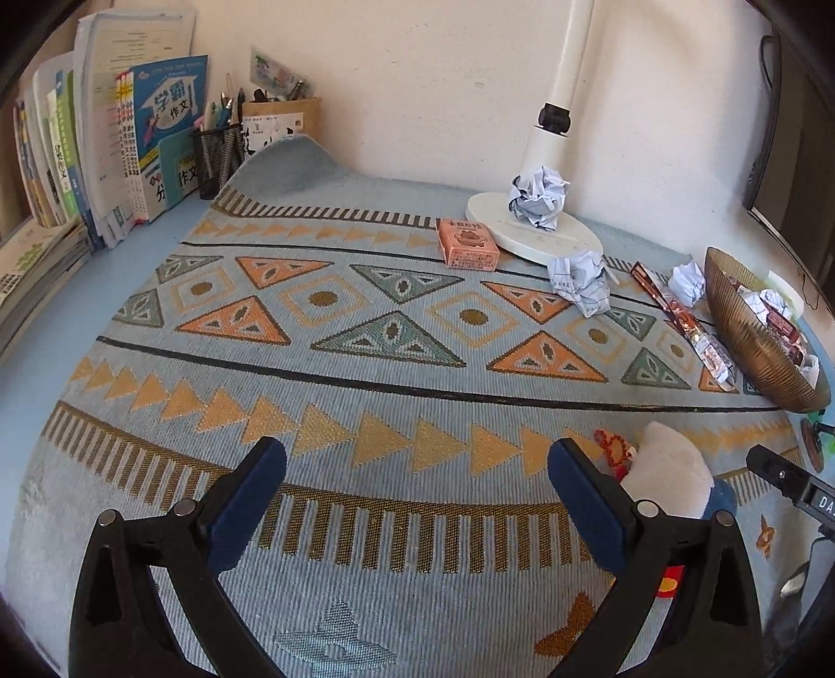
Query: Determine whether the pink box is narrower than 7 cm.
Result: yes
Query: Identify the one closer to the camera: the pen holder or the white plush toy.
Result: the white plush toy
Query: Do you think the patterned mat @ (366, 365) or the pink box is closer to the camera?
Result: the patterned mat
